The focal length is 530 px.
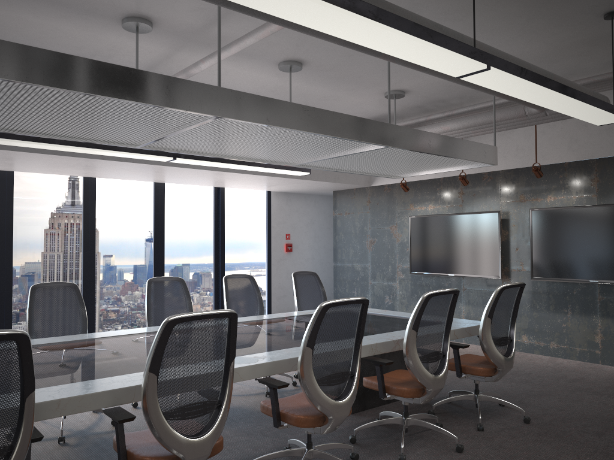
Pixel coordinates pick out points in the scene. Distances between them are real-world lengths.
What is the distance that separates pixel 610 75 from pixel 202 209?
6592 mm

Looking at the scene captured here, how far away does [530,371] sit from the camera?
620 centimetres

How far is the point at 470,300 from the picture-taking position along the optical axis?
7.92 meters

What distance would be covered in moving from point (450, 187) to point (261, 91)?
3.45 m

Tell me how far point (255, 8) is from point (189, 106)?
118 cm

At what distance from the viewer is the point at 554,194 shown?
275 inches

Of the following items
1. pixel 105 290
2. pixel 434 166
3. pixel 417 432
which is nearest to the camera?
pixel 417 432

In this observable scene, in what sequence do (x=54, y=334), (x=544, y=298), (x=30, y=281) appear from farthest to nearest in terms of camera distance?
(x=30, y=281) → (x=544, y=298) → (x=54, y=334)

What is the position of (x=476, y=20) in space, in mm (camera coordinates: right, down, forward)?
(1419, -1755, 4439)

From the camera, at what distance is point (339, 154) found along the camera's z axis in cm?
488

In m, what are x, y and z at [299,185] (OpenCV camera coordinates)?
(-0.13, -0.78, 9.40)

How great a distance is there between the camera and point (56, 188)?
7982mm

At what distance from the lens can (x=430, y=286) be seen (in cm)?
849

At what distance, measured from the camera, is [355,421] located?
14.5ft

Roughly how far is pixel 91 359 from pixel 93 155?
144 inches

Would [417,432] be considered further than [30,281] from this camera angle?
No

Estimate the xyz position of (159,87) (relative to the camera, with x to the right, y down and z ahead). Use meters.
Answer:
(-0.87, -0.84, 3.12)

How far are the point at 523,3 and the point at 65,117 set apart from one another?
11.4 feet

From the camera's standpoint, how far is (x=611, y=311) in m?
6.43

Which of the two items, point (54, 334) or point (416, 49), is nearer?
point (416, 49)

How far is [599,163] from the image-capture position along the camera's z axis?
6.56m

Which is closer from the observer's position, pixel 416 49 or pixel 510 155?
pixel 416 49

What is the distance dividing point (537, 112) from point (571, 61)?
69 centimetres
